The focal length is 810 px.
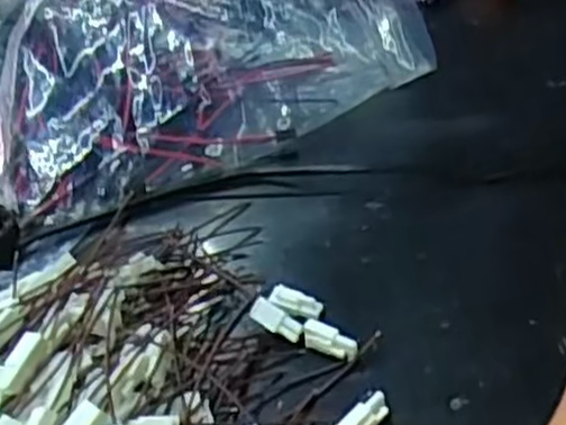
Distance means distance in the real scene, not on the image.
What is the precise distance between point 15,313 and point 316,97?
0.258 metres

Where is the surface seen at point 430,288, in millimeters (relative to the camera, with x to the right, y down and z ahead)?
(71, 36, 395)

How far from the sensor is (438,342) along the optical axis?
0.368 metres

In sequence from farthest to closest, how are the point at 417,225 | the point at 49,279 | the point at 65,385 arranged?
the point at 417,225
the point at 49,279
the point at 65,385

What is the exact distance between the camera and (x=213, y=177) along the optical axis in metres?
0.480

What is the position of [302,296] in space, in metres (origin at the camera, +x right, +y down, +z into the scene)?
(0.009, 0.039, 0.385)

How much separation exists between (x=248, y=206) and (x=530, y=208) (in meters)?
0.152

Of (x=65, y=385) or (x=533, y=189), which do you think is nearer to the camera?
(x=65, y=385)

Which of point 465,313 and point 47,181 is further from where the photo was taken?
point 47,181

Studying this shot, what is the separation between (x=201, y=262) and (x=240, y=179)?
80 millimetres

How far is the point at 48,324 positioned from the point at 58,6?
0.226m

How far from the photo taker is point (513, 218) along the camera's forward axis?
42.3 cm

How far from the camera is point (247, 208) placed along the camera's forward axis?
45.5 cm

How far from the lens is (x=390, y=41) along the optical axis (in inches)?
21.84

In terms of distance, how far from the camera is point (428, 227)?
16.78 inches

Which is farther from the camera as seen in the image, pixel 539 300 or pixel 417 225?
pixel 417 225

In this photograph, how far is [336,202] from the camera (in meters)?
0.449

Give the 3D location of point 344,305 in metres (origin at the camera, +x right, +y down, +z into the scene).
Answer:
(0.029, 0.044, 0.392)

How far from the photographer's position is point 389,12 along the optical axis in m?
0.557

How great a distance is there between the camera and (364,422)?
330 mm

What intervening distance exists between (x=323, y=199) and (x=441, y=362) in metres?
0.126

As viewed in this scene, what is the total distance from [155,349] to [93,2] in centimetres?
24.3

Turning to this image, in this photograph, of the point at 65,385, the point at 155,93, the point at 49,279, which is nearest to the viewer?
the point at 65,385
